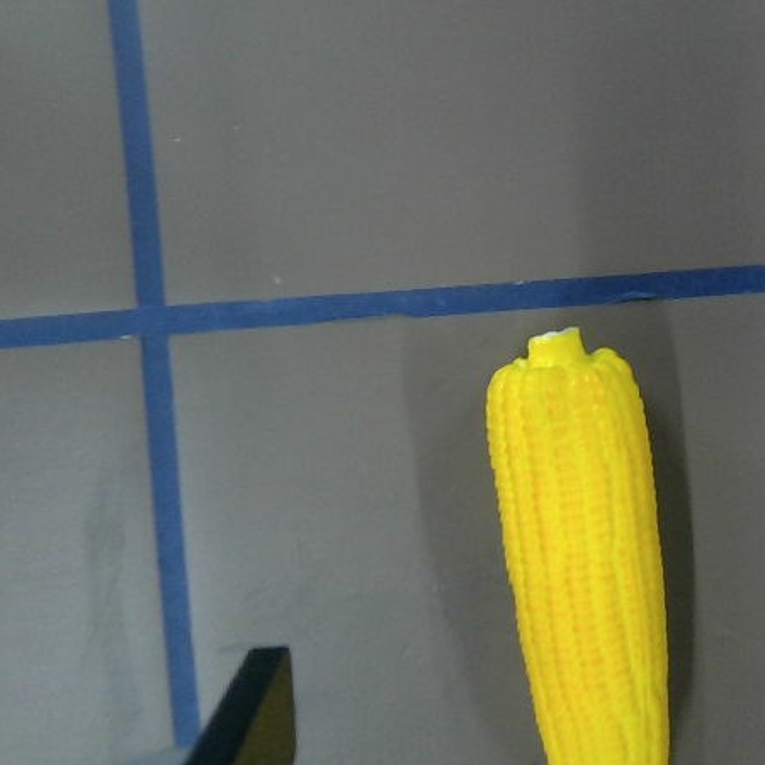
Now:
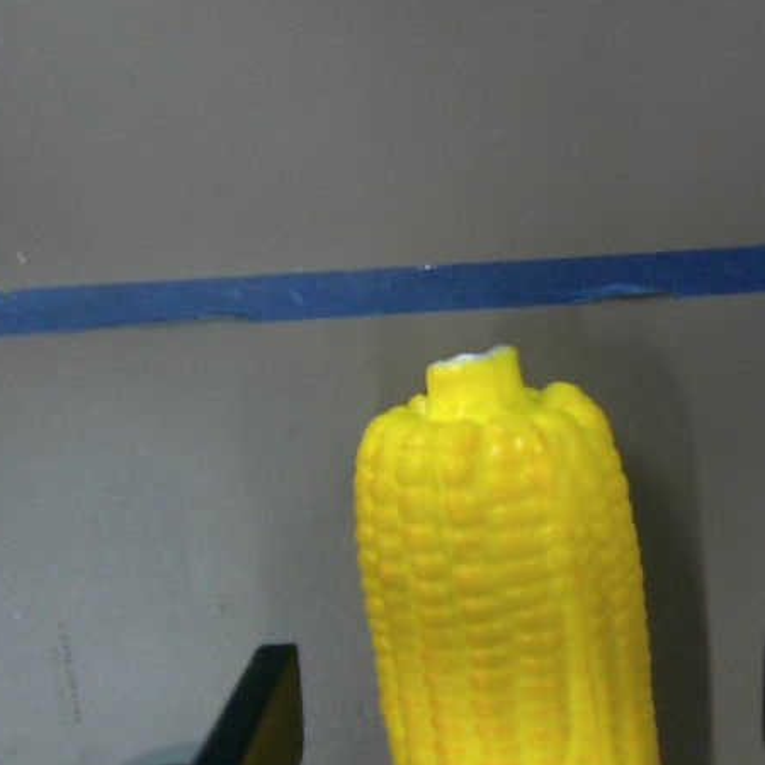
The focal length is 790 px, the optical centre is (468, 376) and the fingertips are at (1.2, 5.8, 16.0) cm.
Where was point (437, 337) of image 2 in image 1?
[524, 325]
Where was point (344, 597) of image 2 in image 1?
[465, 488]
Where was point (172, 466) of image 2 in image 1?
[364, 408]
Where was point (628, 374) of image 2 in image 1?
[641, 345]
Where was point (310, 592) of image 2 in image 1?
[447, 483]
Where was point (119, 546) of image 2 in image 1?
[331, 459]
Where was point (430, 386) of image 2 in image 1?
[531, 350]
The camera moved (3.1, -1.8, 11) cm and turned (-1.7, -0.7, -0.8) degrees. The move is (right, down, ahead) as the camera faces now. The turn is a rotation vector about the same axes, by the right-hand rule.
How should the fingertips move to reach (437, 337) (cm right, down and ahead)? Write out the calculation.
Match in image 1: (524, 325)
Lens distortion: small
With the camera's turn undone = (524, 325) rotated by (1.7, 0.7, 0.8) degrees = (535, 302)
Disparity in x = 535 − 437 = 98 px
Pixels from centre = 535 − 468 = 67 px
Depth = (focal length × move right − pixels from centre × move ahead) / disparity = (790 × 3.1 − 67 × 11) / 98 = (2449 − 737) / 98 = 1712 / 98 = 17.5 cm
Right of the camera = (x − centre x) × depth / focal length = (437 − 468) × 17.5 / 790 = -0.7 cm
Down from the camera = (y − centre y) × depth / focal length = (337 − 376) × 17.5 / 790 = -0.9 cm
From the fingertips = (right, down, depth) − fingertips = (-0.7, -0.9, 17.5) − (1.2, 5.8, 16.0) = (-1.9, -6.7, 1.5) cm
Between the fingers? no
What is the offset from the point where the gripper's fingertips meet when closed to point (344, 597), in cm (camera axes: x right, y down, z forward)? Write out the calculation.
Match in image 1: (465, 488)
Lens distortion: small
With the camera's turn undone = (465, 488) rotated by (1.7, 0.7, 0.8) degrees = (473, 464)
Disparity in y = 464 − 597 = -133 px
Pixels from centre = 464 − 376 = 88 px
Depth = (focal length × move down − pixels from centre × move ahead) / disparity = (790 × (-1.8) − 88 × 11) / (-133) = (-1422 − 968) / (-133) = -2390 / (-133) = 18.0 cm
Right of the camera = (x − centre x) × depth / focal length = (344 − 468) × 18.0 / 790 = -2.8 cm
Down from the camera = (y − centre y) × depth / focal length = (597 − 376) × 18.0 / 790 = 5.0 cm
From the fingertips = (right, down, depth) − fingertips = (-2.8, 5.0, 18.0) − (1.2, 5.8, 16.0) = (-4.0, -0.8, 2.0) cm
Between the fingers? no
